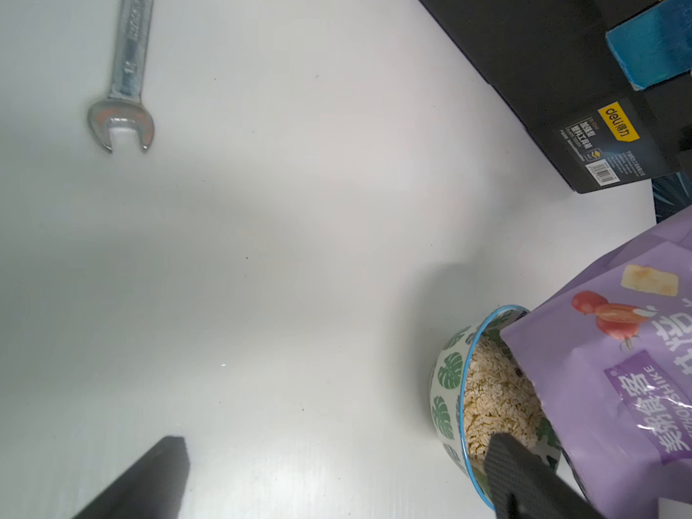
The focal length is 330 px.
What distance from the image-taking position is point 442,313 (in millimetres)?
267

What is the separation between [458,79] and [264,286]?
0.896ft

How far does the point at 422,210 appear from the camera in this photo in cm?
26.9

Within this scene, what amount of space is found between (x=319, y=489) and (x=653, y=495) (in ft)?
0.59

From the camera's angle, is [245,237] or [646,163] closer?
[245,237]

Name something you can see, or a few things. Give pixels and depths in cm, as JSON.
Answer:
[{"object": "bowl", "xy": [444, 376], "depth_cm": 21.1}, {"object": "oats", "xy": [495, 401], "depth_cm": 23.3}]

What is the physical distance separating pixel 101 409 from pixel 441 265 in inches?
9.33

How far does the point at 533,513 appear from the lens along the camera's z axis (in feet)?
0.24

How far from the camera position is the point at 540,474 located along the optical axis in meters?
0.08

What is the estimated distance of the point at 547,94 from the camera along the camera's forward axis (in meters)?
0.33

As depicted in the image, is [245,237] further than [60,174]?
Yes

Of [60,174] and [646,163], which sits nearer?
[60,174]

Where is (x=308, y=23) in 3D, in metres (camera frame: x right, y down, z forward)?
(-0.026, -0.154, 0.228)

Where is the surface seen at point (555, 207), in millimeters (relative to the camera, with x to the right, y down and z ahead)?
(251, -58, 403)

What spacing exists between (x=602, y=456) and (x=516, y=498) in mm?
150

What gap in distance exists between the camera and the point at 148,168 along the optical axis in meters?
0.16

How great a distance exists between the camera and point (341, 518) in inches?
7.66

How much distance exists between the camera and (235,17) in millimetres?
197
